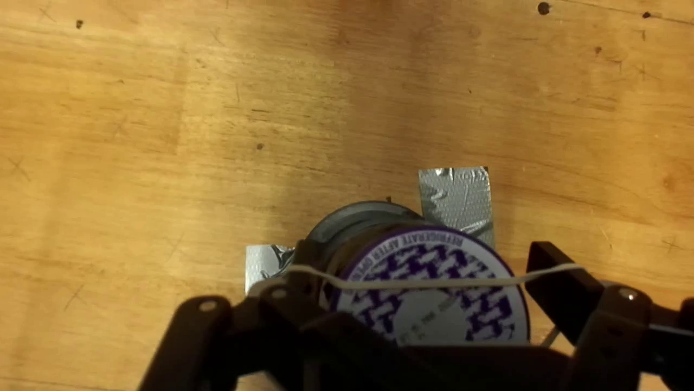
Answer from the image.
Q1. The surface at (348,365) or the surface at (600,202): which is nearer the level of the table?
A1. the surface at (600,202)

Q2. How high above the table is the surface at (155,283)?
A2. 0 millimetres

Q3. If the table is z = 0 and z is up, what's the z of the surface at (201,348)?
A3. 169 millimetres

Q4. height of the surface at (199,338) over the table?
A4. 166 millimetres

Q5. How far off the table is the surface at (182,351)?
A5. 170 millimetres

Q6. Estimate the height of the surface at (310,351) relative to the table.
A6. 167 millimetres

